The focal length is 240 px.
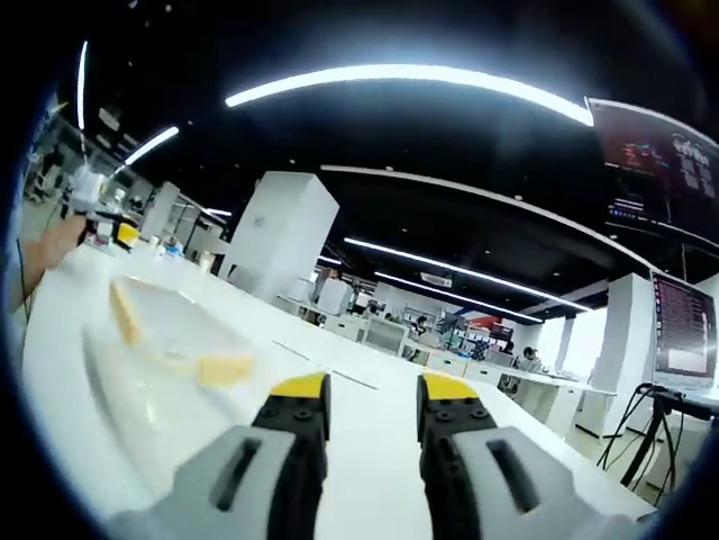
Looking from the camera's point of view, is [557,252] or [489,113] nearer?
[489,113]

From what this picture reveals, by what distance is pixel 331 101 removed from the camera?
7.022 ft

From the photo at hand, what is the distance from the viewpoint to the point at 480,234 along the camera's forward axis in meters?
3.591

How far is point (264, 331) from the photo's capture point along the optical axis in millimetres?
618

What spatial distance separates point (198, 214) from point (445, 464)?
6.034 m

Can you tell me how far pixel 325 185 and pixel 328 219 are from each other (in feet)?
2.058

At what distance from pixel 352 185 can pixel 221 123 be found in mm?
2475

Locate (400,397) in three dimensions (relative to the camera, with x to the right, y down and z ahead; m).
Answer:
(0.062, 0.273, 0.464)

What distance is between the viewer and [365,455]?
202 millimetres

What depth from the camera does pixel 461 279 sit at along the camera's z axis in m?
5.075

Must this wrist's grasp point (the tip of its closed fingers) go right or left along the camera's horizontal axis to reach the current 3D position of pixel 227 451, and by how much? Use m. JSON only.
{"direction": "left", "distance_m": 0.052}

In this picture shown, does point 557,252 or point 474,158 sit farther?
point 557,252

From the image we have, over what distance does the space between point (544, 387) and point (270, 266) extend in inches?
154.72

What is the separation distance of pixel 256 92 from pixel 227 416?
281.7 cm

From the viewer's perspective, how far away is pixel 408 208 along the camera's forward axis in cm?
369.5

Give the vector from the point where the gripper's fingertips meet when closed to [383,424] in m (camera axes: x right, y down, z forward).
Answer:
(0.006, 0.170, 0.172)

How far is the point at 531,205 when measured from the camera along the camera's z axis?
2.276 metres

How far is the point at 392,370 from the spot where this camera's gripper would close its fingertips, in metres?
0.652

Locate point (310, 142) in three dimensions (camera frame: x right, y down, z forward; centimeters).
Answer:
(-87.0, -184.9, 289.6)

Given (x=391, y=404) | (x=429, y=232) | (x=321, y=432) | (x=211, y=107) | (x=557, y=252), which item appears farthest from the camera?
(x=429, y=232)

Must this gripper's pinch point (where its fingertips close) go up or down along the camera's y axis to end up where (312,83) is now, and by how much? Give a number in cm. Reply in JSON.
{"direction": "up", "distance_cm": 175.7}

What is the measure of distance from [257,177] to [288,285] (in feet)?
7.682

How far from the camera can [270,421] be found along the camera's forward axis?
0.209 ft

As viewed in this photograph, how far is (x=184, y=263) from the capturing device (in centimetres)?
121.0

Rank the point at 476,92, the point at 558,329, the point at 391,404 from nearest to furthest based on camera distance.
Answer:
the point at 391,404 → the point at 476,92 → the point at 558,329

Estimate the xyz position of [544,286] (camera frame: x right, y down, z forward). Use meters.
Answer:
(3.786, 0.290, 4.196)

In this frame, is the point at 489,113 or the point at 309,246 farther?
the point at 309,246
